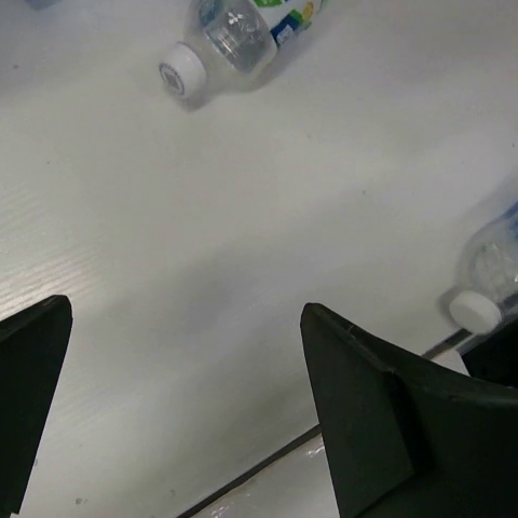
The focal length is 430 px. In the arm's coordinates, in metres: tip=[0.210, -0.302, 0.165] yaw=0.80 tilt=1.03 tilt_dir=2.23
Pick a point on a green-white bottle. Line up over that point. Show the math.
Green-white bottle: pixel (249, 30)
Spot straight below the gripper: (143, 313)
Offset right in the image ≈ 0.057 m
Offset up in the image ≈ 0.177 m
Image right, in the arm's axes = (cos(yaw), sin(yaw)) = (cos(0.80), sin(0.80)) = (0.697, 0.717)
Image up, in the arm's axes = (-sin(yaw), cos(yaw)) = (-0.717, 0.697)
Move = offset right × image right + offset up × image up = 0.057 × (0.697, 0.717) + 0.177 × (-0.717, 0.697) = (-0.087, 0.164) m
Target = tip + move = (0.210, -0.302) + (-0.087, 0.164) = (0.123, -0.138) m
Length of the move = √((-0.087)² + 0.164²) = 0.186 m
Lined up before the move (within 0.02 m)? 0.186 ≥ 0.02, so no
